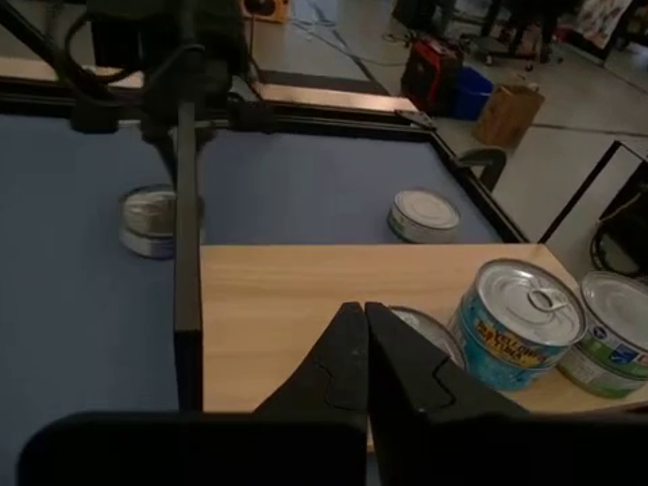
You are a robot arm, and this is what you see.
**Question:** Which is the closer of the two, point [539, 178] or point [166, 101]?
**Answer:** Point [166, 101]

**Question:** Work out how far point [450, 116] is from the camera's viewpoint. Round it. Spell it out.
**Answer:** Three hundred three centimetres

**Question:** Is point [427, 320] located more distant from the camera compared to point [327, 159]? Return a boolean.
**Answer:** False

**Question:** Please estimate how far point [166, 101] lies from point [610, 112]. Round it. Spell it out.
**Answer:** Four hundred fifty-four centimetres

**Question:** Tell me how far into the scene point [610, 112] sits, measured from the camera. Round it. Spell it out.
**Answer:** Three hundred ninety centimetres

**Question:** Depth reading at point [397, 267]? Round it. Spell it out.
**Answer:** Forty-three centimetres

**Question:** how far between point [327, 159] and point [427, 320]
Round it. Spell it out.
**Answer:** Thirty-six centimetres

